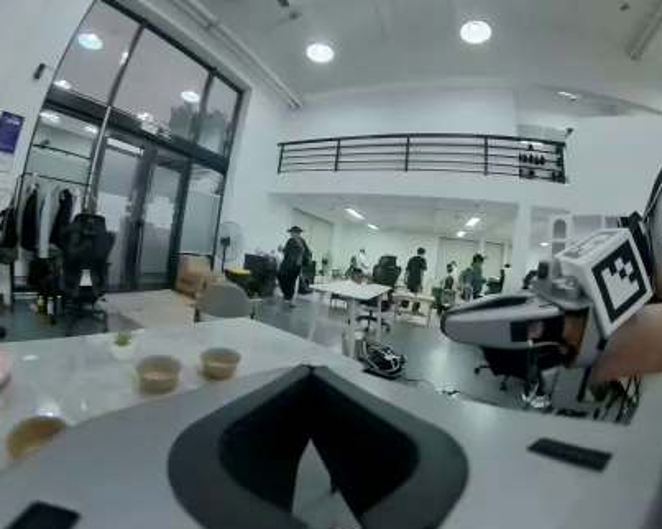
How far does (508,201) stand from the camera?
370.2 centimetres

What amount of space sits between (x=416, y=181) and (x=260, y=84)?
3999mm

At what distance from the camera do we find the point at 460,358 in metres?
2.73

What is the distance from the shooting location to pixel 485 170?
3847 millimetres

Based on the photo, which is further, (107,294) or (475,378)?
(107,294)

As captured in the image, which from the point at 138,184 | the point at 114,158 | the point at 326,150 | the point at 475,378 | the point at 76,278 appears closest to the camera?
the point at 76,278

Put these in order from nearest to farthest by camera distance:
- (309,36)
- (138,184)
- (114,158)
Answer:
(114,158) → (138,184) → (309,36)

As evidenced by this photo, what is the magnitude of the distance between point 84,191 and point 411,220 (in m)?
6.04

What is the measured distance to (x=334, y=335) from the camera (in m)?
3.20

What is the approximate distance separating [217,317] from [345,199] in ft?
13.50

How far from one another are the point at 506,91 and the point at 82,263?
7.04 m

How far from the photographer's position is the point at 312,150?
5.26m

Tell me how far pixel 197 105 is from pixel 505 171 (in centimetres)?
575.0

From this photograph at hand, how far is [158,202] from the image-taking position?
3.41 m

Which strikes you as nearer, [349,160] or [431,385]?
[431,385]

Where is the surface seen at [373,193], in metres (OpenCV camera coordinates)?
(0.836, -1.369, 4.628)

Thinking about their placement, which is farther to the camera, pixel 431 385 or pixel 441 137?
pixel 441 137

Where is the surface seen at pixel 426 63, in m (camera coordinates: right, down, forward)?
(1.937, -3.835, 3.806)

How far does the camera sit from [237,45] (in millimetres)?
3369

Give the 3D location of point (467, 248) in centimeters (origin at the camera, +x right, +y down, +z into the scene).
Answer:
(337.9, -35.2, 578.6)

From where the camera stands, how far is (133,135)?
2749 millimetres

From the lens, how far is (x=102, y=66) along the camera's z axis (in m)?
1.94

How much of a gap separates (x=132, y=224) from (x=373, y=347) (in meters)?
3.73
